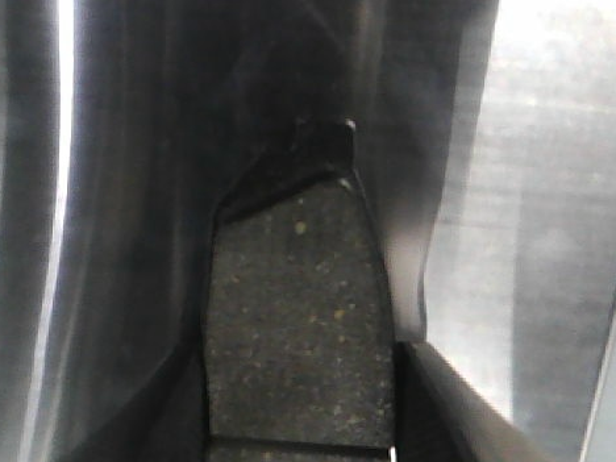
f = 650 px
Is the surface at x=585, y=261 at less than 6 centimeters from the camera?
nope
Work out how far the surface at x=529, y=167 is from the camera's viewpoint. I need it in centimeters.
approximately 12 centimeters
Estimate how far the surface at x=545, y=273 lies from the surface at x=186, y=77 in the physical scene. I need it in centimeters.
approximately 8 centimeters
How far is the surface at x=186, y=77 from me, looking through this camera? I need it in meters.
approximately 0.12 meters
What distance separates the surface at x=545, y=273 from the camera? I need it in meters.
approximately 0.13 meters
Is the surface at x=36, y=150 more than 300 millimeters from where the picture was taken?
nope
